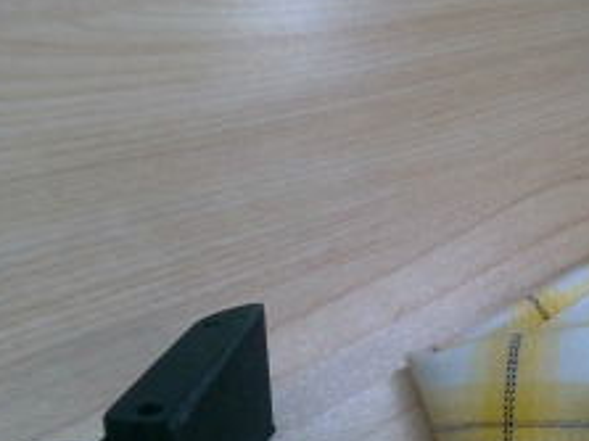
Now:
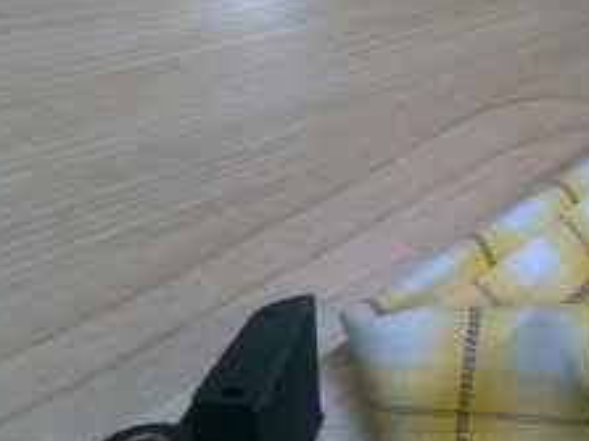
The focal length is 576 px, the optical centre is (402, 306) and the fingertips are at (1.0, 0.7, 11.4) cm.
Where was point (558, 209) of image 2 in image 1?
out of view
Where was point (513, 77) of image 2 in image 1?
[580, 154]
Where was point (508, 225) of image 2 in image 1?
[560, 287]
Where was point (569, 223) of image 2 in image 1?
out of view
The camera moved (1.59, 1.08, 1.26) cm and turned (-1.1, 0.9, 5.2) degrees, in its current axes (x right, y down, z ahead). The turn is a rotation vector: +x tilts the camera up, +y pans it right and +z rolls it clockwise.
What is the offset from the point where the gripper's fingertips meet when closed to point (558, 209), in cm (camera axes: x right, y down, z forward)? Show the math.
In image 1: out of view, so can't triangulate
Depth by eye ≈ 13.9 cm
Right of the camera = (x - centre x) · depth / focal length = (558 - 402) · 13.9 / 576 = 3.8 cm
Down from the camera = (y - centre y) · depth / focal length = (209 - 306) · 13.9 / 576 = -2.3 cm
Offset = (right, down, depth) - fingertips = (3.8, -2.3, 13.9) - (1.0, 0.7, 11.4) = (2.8, -3.0, 2.5) cm
Is that point where the fingertips would close? no
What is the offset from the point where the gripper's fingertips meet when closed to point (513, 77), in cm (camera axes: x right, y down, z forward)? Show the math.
In image 1: (580, 154)
Lens distortion: small
Without the rotation = (580, 154) rotated by (1.1, -0.9, -5.2) degrees = (556, 128)
Shift in y = 128 - 77 = 51 px
Pixels from centre = 128 - 306 = -178 px
Depth = (focal length · move down - pixels from centre · move ahead) / shift = (576 · 1.08 - (-178) · 1.26) / 51 = (622.08 - (-224.28)) / 51 = 846.36 / 51 = 16.6 cm
Right of the camera = (x - centre x) · depth / focal length = (513 - 402) · 16.6 / 576 = 3.2 cm
Down from the camera = (y - centre y) · depth / focal length = (77 - 306) · 16.6 / 576 = -6.6 cm
Offset = (right, down, depth) - fingertips = (3.2, -6.6, 16.6) - (1.0, 0.7, 11.4) = (2.2, -7.3, 5.2) cm
Is that point where the fingertips would close? no
